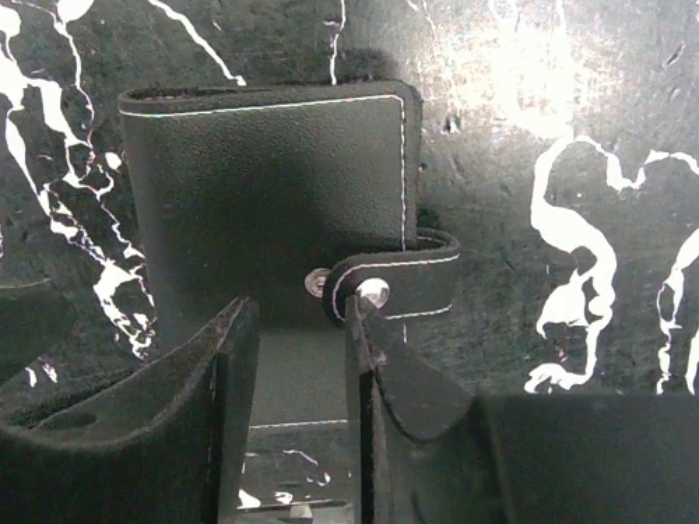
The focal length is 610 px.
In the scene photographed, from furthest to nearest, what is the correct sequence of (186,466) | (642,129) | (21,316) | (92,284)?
(92,284) → (642,129) → (21,316) → (186,466)

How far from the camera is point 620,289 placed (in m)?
0.188

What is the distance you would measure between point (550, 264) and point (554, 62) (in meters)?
0.060

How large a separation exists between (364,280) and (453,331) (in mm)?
57

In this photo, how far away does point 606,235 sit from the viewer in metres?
0.179

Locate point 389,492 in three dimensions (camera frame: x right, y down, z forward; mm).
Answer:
(5, 32, 86)

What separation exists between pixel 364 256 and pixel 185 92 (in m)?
0.063

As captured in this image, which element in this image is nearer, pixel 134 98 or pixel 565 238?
pixel 134 98

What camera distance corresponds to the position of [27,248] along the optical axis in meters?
0.179

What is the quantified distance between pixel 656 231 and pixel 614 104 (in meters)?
0.042

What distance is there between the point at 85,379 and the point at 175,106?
0.111m

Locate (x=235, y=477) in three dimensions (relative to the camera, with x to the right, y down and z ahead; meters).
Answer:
(-0.024, 0.045, 0.129)

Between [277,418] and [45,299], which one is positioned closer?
[45,299]

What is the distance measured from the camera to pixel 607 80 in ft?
0.513

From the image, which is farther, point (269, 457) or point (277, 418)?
point (269, 457)

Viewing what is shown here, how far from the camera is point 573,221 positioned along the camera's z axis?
0.579 feet

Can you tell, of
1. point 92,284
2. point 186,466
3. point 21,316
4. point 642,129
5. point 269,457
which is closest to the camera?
point 186,466

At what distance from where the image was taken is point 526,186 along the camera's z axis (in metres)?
0.171

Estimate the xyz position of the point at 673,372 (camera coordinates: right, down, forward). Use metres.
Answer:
(0.107, 0.036, 0.204)

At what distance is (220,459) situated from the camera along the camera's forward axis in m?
0.112

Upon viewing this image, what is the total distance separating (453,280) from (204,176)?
0.069 m

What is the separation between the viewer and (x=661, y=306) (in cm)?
19.1

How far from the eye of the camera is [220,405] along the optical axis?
0.111 metres
